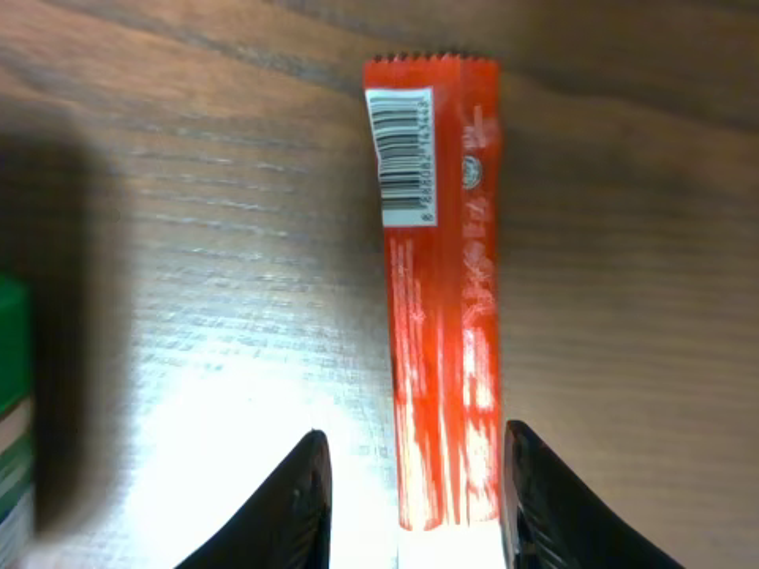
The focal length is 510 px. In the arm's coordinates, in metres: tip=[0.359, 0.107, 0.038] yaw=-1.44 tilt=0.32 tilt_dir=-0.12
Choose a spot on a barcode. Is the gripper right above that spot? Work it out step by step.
Barcode: pixel (400, 109)
Spot straight below the gripper: (393, 403)
Offset right in the picture ≈ 0.002 m
Offset up in the picture ≈ 0.072 m
Picture right, in the arm's axes = (cos(yaw), sin(yaw)) = (cos(-1.44), sin(-1.44)) = (0.130, -0.991)
Picture up, in the arm's axes = (-sin(yaw), cos(yaw)) = (0.991, 0.130)
Move = offset right × picture right + offset up × picture up = 0.002 × (0.130, -0.991) + 0.072 × (0.991, 0.130) = (0.072, 0.007) m
Target = tip + move = (0.359, 0.107) + (0.072, 0.007) = (0.431, 0.114) m
Distance to move = √(0.072² + 0.007²) = 0.072 m
Lined up (within 0.02 m)? 0.072 ≥ 0.02, so no
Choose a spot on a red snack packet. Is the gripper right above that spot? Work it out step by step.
Red snack packet: pixel (432, 92)
Spot straight below the gripper: (393, 403)
Offset right in the picture ≈ 0.010 m
Offset up in the picture ≈ 0.077 m
Picture right, in the arm's axes = (cos(yaw), sin(yaw)) = (cos(-1.44), sin(-1.44)) = (0.130, -0.991)
Picture up, in the arm's axes = (-sin(yaw), cos(yaw)) = (0.991, 0.130)
Move = offset right × picture right + offset up × picture up = 0.010 × (0.130, -0.991) + 0.077 × (0.991, 0.130) = (0.078, 0.000) m
Target = tip + move = (0.359, 0.107) + (0.078, 0.000) = (0.437, 0.107) m
Distance to move = √(0.078² + 0.000²) = 0.078 m
Lined up (within 0.02 m)? 0.078 ≥ 0.02, so no
